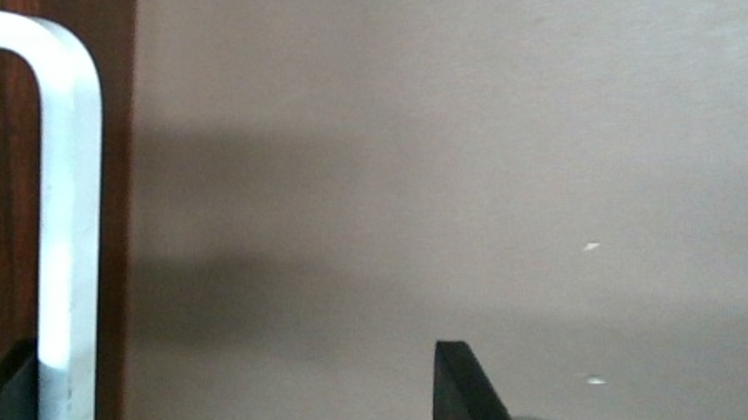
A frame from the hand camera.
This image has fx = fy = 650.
**Along the viewing direction, how far away is the white bar handle (centimeters)? No need to be exact. Tell me briefly.**
Maybe 14 centimeters.

**Is the white bar handle left or right of the gripper, and by how much (centimeters)? No need to be exact. Tell me briefly.**
Roughly 4 centimeters left for the white bar handle.

**My camera shows the white bar handle; should I move up or down in this frame to point straight at it? Tell me briefly.**
The answer is up.

